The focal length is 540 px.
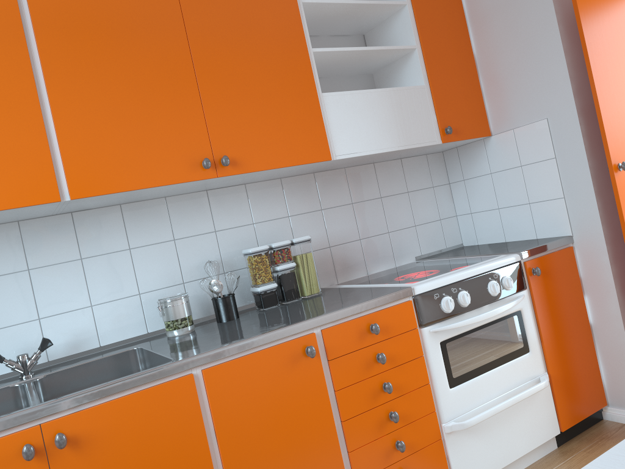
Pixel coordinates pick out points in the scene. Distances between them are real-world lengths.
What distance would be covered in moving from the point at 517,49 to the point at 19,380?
2500mm

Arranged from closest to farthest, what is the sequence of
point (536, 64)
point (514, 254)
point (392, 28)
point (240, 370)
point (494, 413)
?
point (240, 370) → point (494, 413) → point (514, 254) → point (536, 64) → point (392, 28)

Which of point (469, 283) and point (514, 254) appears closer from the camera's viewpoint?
point (469, 283)

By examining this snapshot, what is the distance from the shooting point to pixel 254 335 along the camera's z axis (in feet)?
5.58

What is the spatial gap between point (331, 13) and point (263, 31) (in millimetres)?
470

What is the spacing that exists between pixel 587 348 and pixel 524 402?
0.48m

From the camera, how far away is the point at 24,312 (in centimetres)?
198

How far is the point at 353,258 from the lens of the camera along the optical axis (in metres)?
2.70

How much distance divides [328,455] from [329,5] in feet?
6.02

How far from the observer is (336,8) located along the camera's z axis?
244cm

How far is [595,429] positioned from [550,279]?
0.71m

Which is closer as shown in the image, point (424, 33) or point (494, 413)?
point (494, 413)

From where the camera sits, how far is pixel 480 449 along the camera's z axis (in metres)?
2.08

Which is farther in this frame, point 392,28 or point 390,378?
point 392,28

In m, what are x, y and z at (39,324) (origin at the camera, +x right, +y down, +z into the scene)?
(-0.95, 0.36, 2.00)

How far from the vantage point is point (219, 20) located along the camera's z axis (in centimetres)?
208

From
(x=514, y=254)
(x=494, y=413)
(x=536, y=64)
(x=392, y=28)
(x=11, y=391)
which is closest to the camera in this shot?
(x=11, y=391)

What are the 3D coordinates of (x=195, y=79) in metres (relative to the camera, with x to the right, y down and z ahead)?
(-0.38, -0.55, 2.01)

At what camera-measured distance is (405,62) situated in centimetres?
266

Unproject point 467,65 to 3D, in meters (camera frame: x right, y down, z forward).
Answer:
(0.86, -0.82, 2.72)

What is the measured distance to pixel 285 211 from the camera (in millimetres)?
2543

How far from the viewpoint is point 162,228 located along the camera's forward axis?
226 cm

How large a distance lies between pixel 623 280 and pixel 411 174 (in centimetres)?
112
